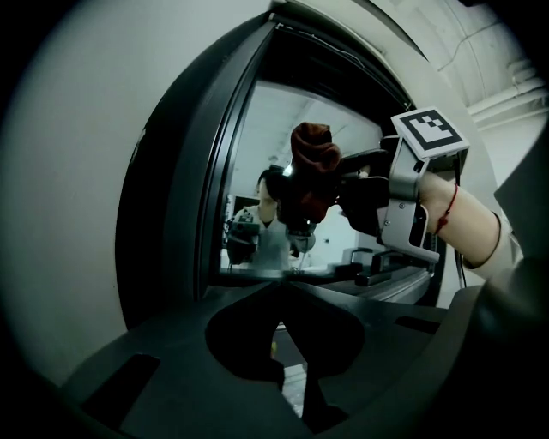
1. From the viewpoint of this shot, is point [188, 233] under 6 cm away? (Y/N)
N
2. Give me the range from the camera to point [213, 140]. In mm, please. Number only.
105
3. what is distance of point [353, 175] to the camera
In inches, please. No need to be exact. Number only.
5
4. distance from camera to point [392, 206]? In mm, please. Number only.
106
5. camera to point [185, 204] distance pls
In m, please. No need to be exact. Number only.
0.10
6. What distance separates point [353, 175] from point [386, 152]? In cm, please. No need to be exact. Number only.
4
